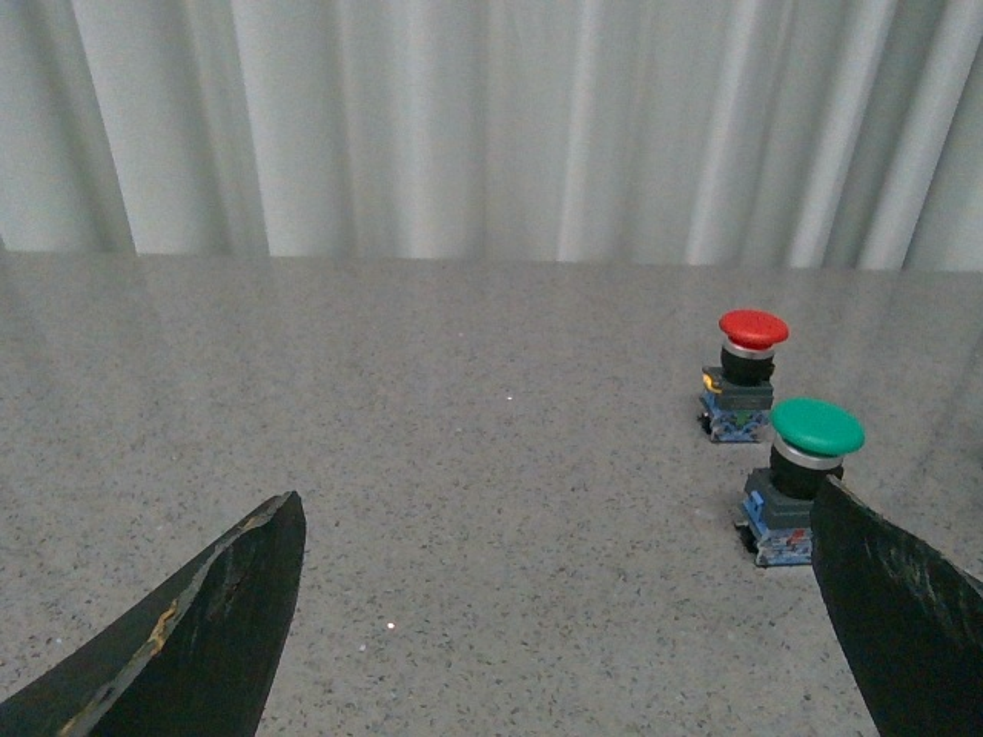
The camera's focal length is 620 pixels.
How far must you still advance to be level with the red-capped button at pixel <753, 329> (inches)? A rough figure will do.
9 inches
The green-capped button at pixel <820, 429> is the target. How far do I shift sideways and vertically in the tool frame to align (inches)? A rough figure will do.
right by 5 inches; down by 3 inches
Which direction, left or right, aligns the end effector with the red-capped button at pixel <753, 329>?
right
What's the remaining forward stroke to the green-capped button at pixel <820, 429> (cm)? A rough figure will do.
13 centimetres
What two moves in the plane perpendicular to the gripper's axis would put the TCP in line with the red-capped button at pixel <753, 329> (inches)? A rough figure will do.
right by 5 inches; down by 3 inches
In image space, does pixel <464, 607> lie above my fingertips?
no
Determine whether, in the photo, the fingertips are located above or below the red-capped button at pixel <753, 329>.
below
